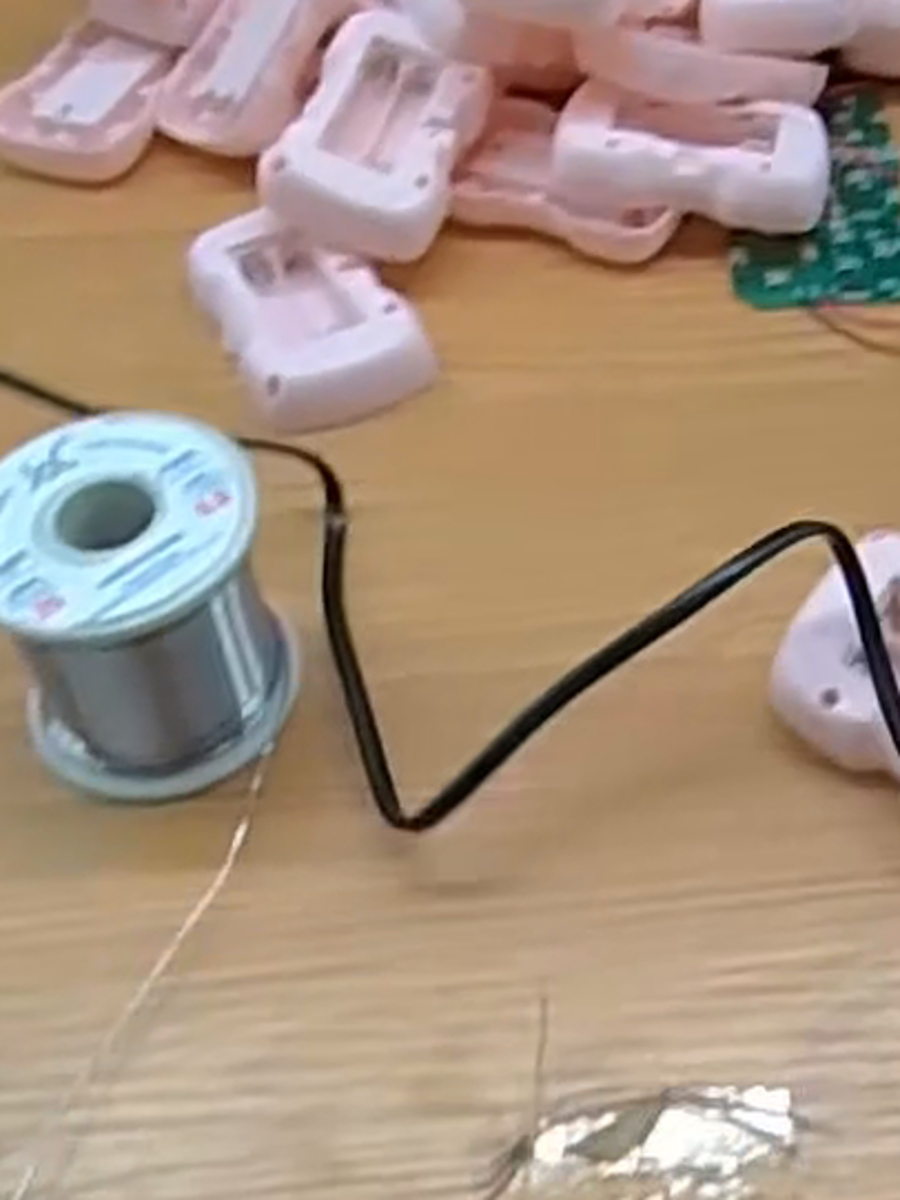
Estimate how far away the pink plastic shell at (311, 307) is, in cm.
44.0
